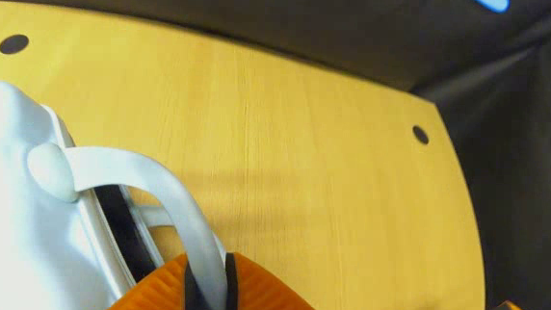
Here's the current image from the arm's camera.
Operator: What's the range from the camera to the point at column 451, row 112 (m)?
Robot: 0.705 metres
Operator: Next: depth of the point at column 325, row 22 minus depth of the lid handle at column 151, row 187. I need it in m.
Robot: 0.361 metres
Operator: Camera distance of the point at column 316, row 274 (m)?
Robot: 0.373 metres
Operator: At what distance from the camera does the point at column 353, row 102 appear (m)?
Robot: 0.592 metres
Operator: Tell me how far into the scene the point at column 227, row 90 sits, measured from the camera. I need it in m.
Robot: 0.467 metres
